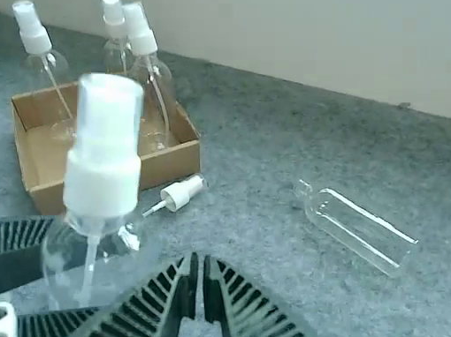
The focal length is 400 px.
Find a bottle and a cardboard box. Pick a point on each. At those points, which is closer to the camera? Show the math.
Bottle: at (48, 67), depth ≈ 37.3 cm
Cardboard box: at (42, 153), depth ≈ 41.5 cm
Comparison: 37.3 < 41.5
Closer: bottle
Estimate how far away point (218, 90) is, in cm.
50.4
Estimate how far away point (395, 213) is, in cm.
36.9
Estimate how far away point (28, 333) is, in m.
0.13
